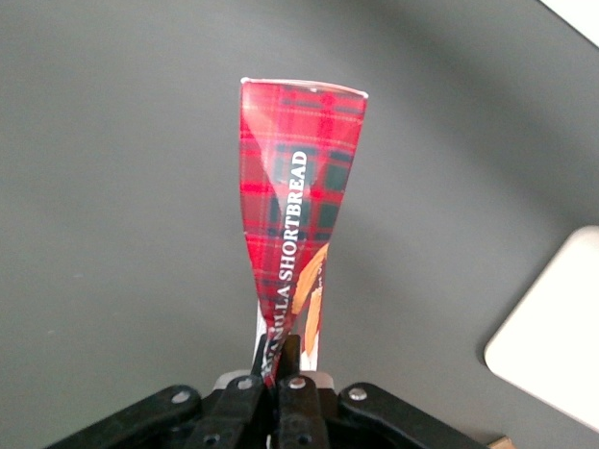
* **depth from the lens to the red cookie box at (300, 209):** 0.120 m
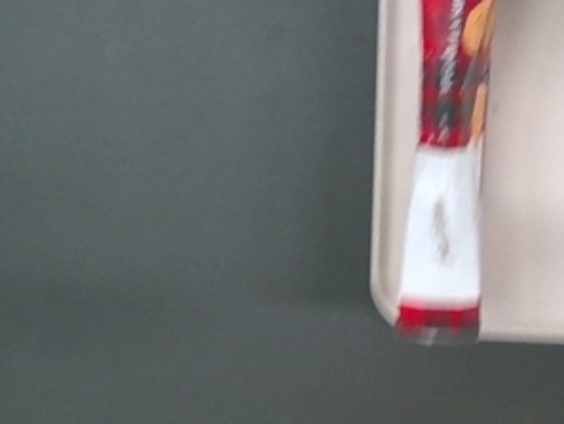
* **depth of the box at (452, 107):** 0.320 m
